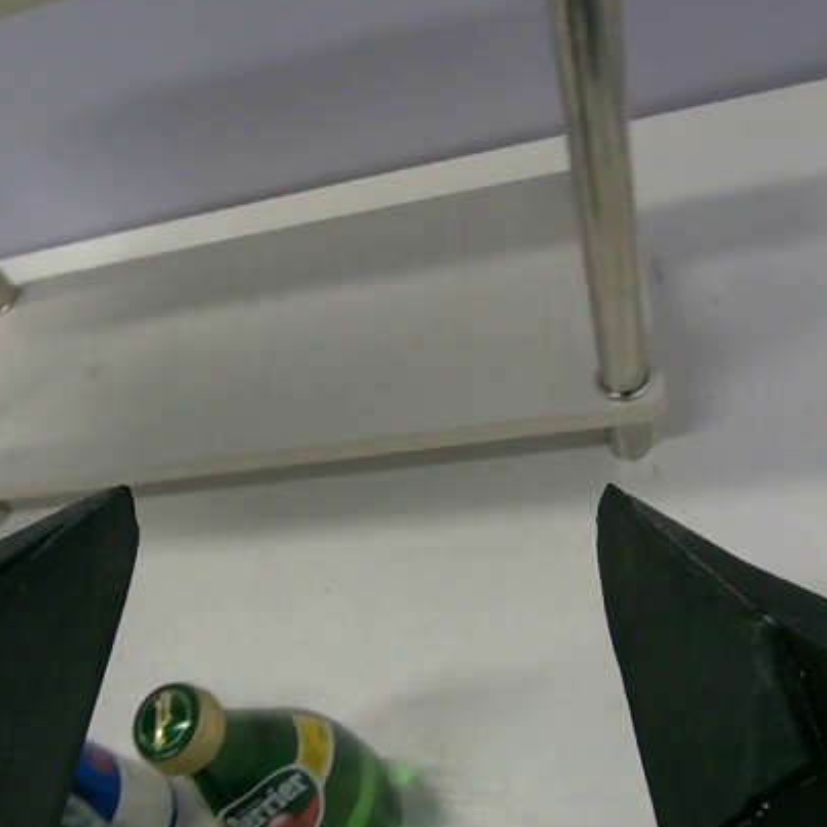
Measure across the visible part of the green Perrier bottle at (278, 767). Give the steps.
True size ≈ 5.8 cm
Edges: (221, 825), (327, 719)
Apparent size = √((327 - 221)² + (825 - 719)²) = 150 px
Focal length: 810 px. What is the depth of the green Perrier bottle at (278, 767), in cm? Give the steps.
Depth = focal length × true size / apparent size = 810 × 5.8 / 150 = 31.3 cm
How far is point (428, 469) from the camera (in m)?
0.513
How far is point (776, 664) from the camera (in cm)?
7.8
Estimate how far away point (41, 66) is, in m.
0.631
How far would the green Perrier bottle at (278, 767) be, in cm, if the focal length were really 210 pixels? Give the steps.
Depth = focal length × true size / apparent size = 210 × 5.8 / 150 = 8.1 cm
